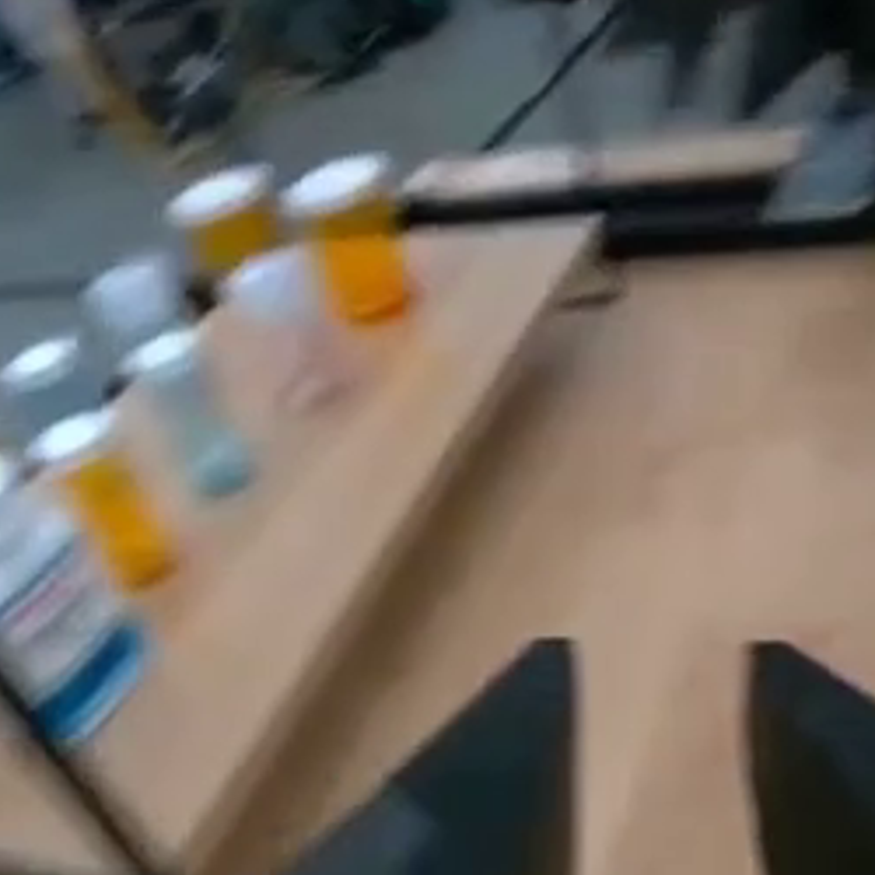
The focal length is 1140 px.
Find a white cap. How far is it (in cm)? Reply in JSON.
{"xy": [351, 180], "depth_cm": 53.1}
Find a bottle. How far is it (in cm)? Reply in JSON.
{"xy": [1, 547], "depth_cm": 31.9}
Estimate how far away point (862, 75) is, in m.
0.567
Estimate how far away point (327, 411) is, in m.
0.496
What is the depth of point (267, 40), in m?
4.552
